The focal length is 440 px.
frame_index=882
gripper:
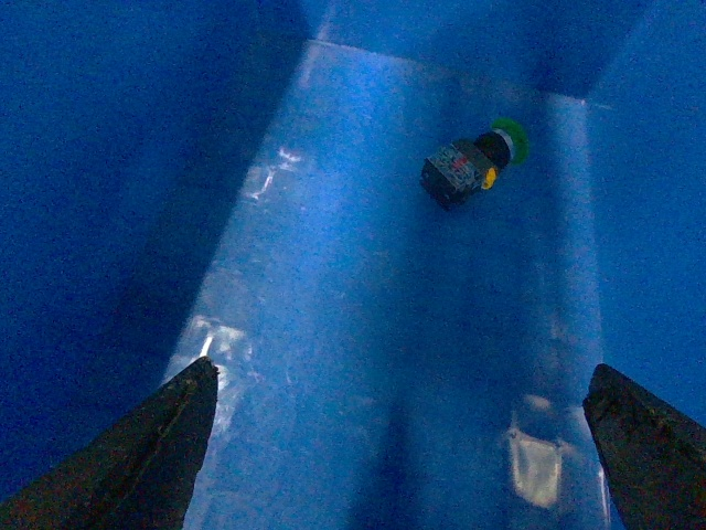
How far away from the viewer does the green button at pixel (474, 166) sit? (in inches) About 11.8 in.
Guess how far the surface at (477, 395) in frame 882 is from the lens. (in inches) About 10.7 in.
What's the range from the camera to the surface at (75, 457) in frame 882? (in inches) About 2.7 in.
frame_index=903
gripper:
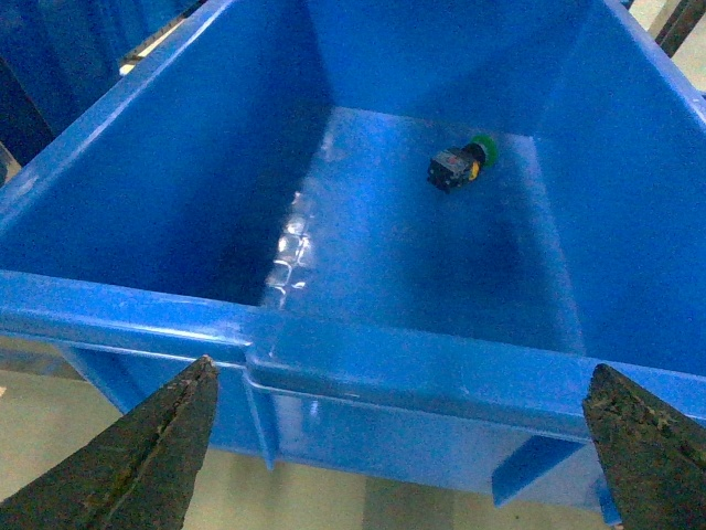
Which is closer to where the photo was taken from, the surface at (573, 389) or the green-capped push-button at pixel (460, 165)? The surface at (573, 389).
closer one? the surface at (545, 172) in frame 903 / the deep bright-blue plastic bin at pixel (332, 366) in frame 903 The deep bright-blue plastic bin at pixel (332, 366) in frame 903.
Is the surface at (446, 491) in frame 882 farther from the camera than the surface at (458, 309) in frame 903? No.
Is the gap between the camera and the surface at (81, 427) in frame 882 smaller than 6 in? No.
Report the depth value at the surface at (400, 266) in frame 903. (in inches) About 15.7 in.
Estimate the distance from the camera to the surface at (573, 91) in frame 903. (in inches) About 18.2 in.
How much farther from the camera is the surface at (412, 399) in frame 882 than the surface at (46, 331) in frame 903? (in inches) 5.0 in.
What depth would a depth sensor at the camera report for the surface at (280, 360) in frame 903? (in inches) About 5.3 in.
